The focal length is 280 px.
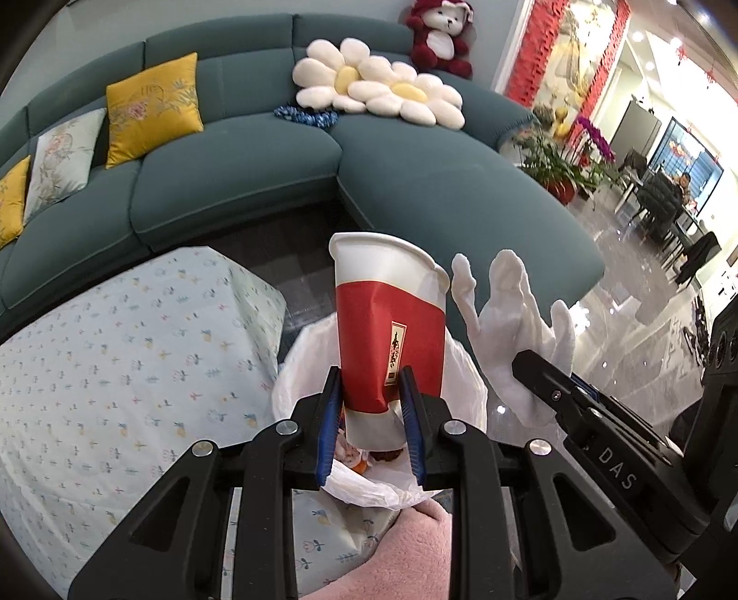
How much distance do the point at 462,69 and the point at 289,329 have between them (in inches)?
66.11

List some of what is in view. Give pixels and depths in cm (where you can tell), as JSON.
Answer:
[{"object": "white plastic bag", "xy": [295, 374], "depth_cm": 29.8}, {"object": "pink fuzzy sleeve", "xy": [406, 554]}, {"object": "glove", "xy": [508, 333]}, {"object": "teal sectional sofa", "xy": [415, 176], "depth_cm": 72.4}, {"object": "light floral cloth", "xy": [116, 369]}]

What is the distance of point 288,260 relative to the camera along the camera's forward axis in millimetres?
1013

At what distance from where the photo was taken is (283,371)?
29.4cm

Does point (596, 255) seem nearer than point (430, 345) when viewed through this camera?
No

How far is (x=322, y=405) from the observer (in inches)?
3.51

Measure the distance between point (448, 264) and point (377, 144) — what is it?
0.510 meters

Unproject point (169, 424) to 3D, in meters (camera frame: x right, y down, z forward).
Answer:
(-0.246, 0.154, 0.261)

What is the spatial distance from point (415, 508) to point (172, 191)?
2.994 ft

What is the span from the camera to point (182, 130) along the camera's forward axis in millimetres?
733

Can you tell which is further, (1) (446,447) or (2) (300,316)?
(2) (300,316)

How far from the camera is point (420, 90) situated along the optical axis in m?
1.037

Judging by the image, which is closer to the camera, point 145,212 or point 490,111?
point 145,212

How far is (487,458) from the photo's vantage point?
0.060m

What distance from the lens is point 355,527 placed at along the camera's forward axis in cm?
26.2

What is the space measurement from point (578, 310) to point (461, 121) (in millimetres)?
1099

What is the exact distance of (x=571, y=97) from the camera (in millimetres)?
1388

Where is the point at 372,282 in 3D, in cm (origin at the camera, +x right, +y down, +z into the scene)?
(0.1, -0.6, 10.1)
